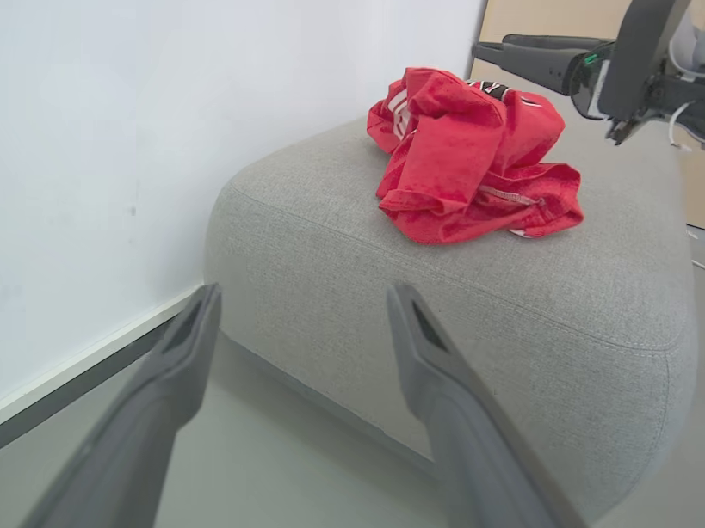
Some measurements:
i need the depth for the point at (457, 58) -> I'd estimate 53.9 in.
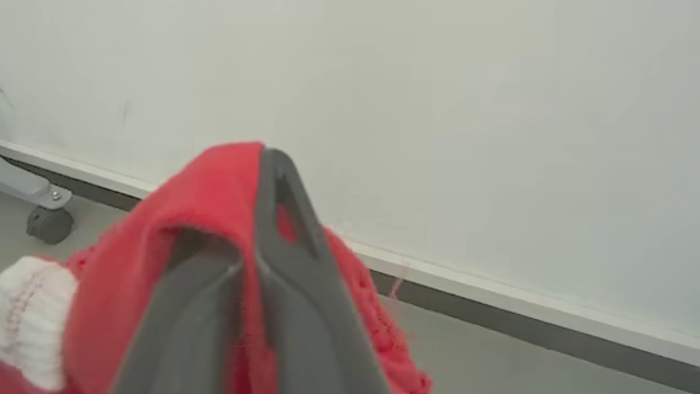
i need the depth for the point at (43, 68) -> I'd estimate 31.7 in.
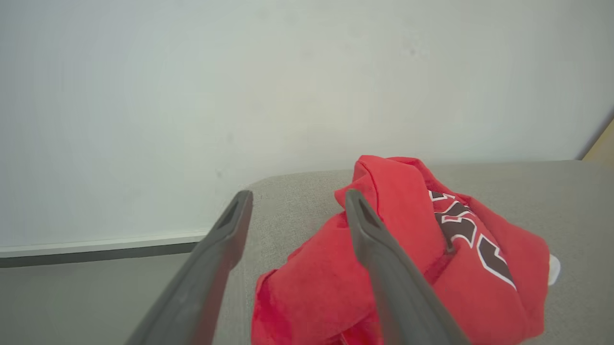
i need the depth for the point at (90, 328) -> I'd estimate 18.0 in.
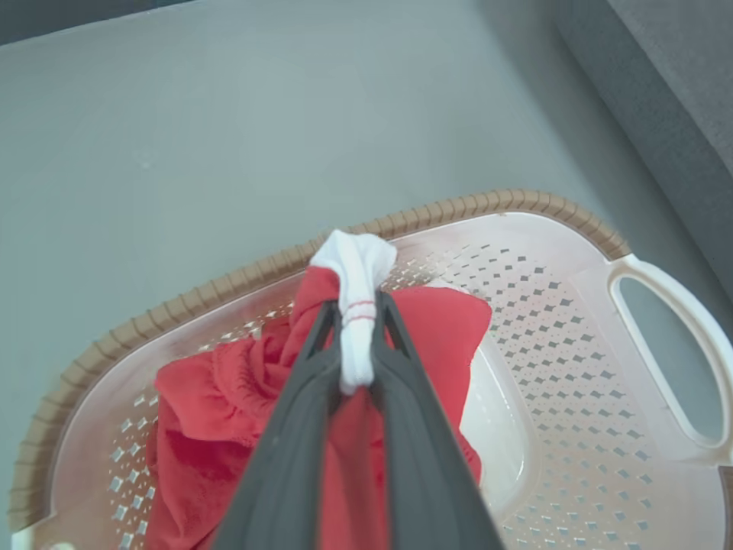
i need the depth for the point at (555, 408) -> I'd estimate 9.9 in.
